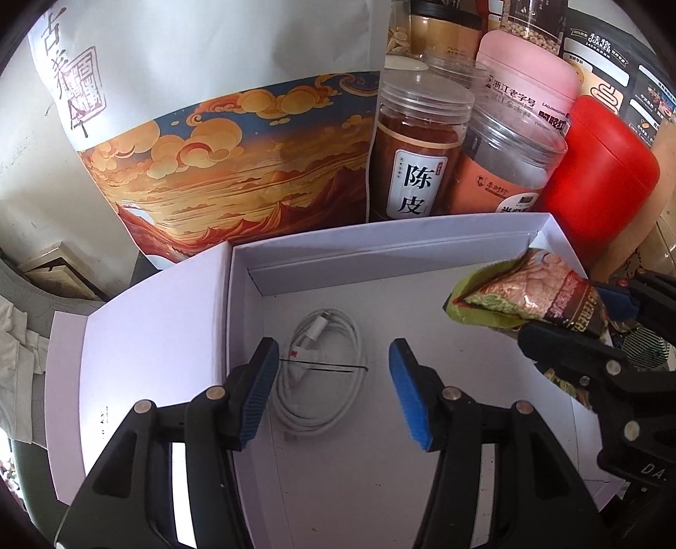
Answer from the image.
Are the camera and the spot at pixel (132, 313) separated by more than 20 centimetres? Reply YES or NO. NO
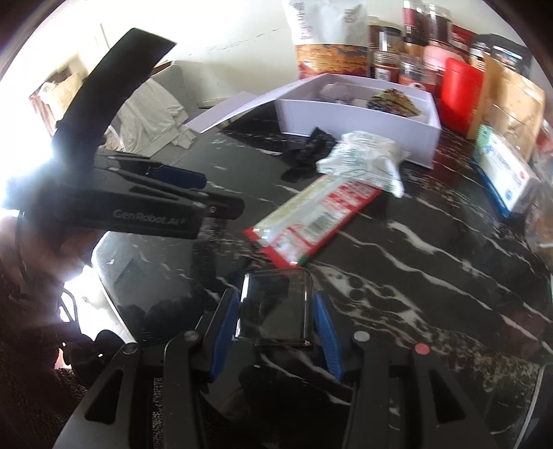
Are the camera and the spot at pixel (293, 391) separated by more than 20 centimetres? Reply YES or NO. NO
